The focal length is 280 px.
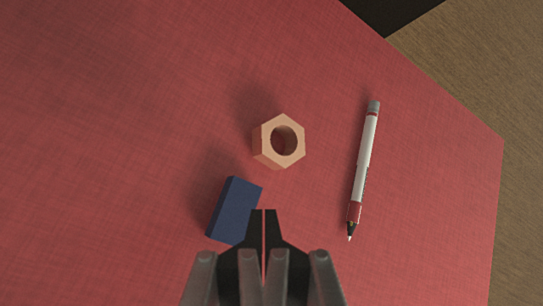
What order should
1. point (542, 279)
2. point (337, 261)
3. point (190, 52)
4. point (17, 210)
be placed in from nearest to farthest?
point (17, 210)
point (190, 52)
point (337, 261)
point (542, 279)

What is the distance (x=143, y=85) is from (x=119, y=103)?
17 mm

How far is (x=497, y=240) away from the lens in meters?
1.448

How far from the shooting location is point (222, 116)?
0.183m

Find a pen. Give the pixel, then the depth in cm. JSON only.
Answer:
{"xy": [361, 167], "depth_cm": 22.0}

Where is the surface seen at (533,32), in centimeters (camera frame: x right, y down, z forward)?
(188.2, -86.3, 198.2)

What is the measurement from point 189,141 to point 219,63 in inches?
2.28

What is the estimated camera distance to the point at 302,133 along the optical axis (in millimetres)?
189

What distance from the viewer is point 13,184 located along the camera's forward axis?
0.434 ft

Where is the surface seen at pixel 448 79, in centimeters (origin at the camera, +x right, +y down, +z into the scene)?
(92.5, -38.4, 144.1)

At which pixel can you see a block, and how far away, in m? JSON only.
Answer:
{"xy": [233, 211], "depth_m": 0.163}

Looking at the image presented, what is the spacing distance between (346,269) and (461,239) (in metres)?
0.150

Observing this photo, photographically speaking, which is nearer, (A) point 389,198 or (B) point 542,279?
(A) point 389,198

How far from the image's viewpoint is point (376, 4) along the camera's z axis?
2.077 ft

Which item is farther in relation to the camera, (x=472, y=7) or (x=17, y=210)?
(x=472, y=7)

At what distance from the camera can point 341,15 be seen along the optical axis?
24.3cm

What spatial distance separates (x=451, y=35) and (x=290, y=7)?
5.575ft

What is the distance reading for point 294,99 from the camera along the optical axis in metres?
0.210

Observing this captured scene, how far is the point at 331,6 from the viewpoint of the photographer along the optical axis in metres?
0.240

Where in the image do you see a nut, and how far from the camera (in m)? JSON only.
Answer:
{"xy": [290, 138], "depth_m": 0.194}
